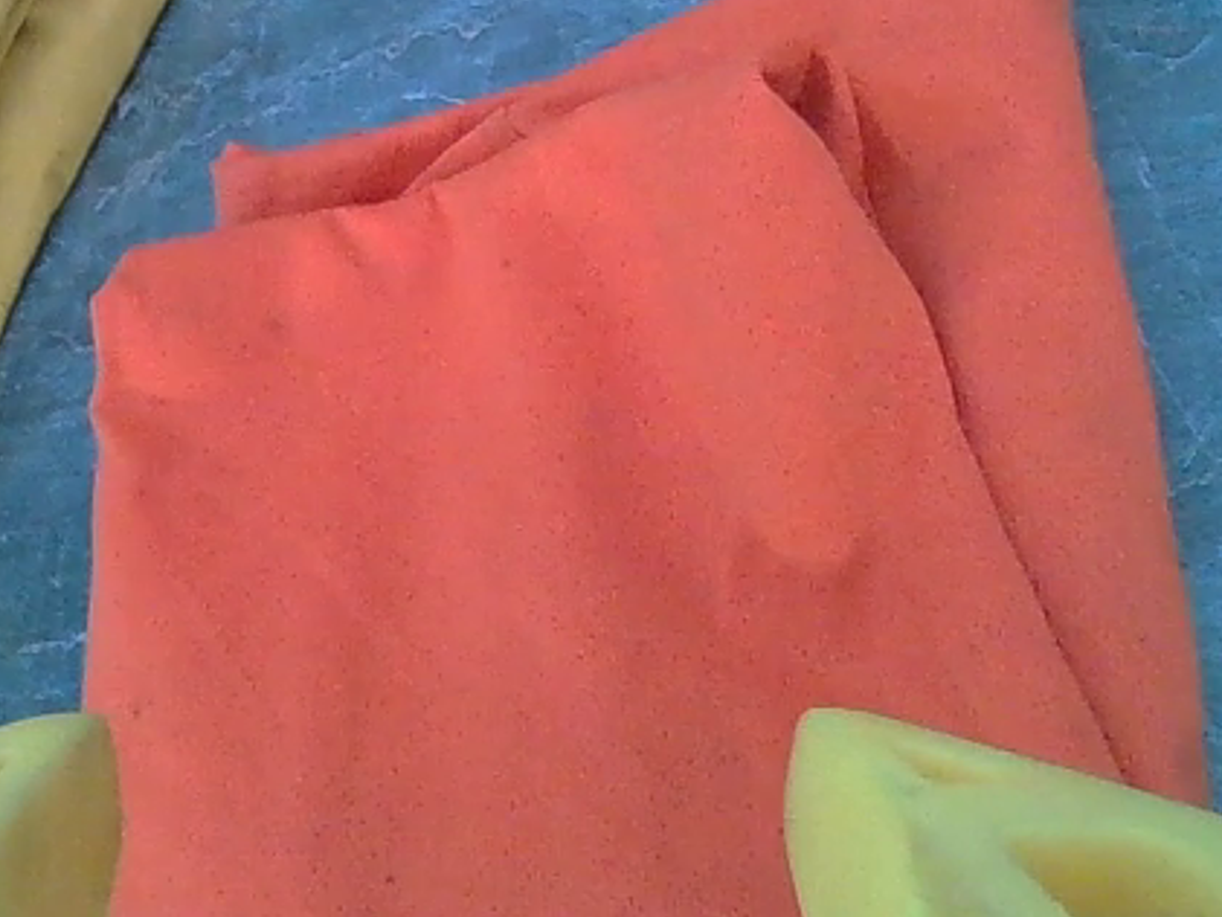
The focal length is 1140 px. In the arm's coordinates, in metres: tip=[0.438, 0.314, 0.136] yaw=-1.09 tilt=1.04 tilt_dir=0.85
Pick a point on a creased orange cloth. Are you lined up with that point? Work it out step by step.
Creased orange cloth: pixel (651, 404)
Going straight down, the gripper lands at: (771, 831)
Offset right in the image ≈ -0.007 m
Offset up in the image ≈ 0.064 m
Image right, in the arm's axes = (cos(yaw), sin(yaw)) = (cos(-1.09), sin(-1.09)) = (0.462, -0.887)
Image up, in the arm's axes = (-sin(yaw), cos(yaw)) = (0.887, 0.462)
Move = offset right · image right + offset up · image up = -0.007 · (0.462, -0.887) + 0.064 · (0.887, 0.462) = (0.054, 0.036) m
Goal = tip + move = (0.438, 0.314) + (0.054, 0.036) = (0.492, 0.350) m
Distance to move = √(0.054² + 0.036²) = 0.065 m
Lined up (within 0.02 m)? 0.065 ≥ 0.02, so no
